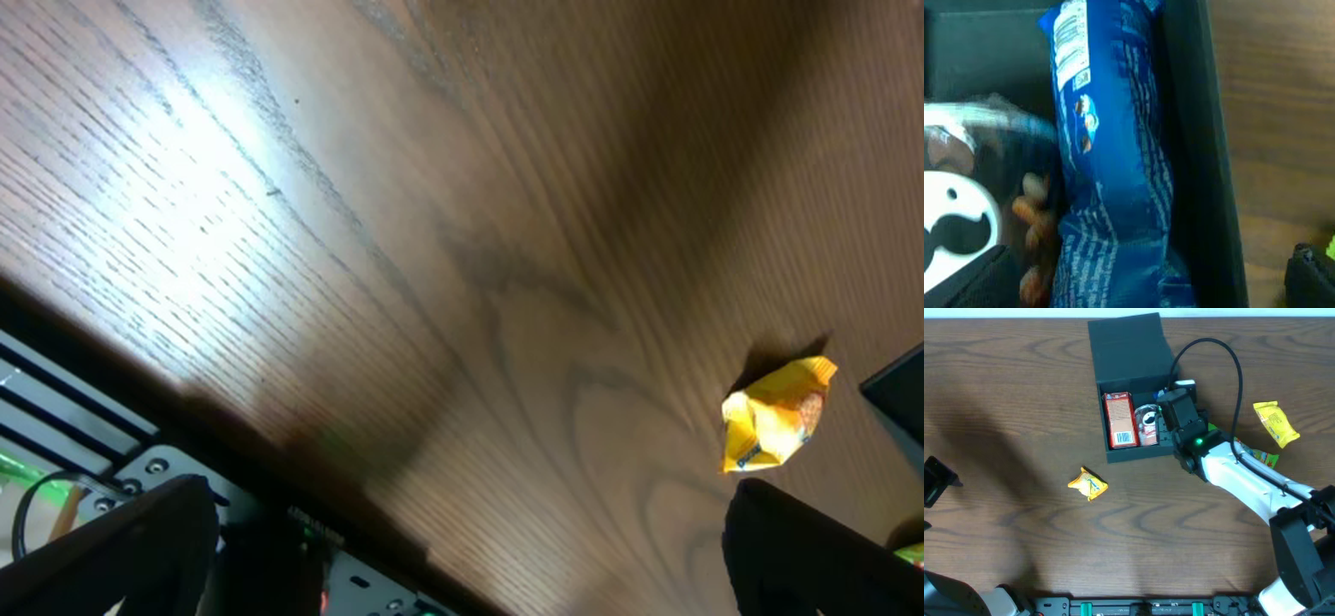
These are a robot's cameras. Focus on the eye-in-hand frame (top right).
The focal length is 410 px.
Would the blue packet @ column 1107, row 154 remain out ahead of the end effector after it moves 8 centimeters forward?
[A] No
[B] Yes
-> A
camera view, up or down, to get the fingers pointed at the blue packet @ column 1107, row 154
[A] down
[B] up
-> B
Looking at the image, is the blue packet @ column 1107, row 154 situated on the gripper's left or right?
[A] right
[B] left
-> B
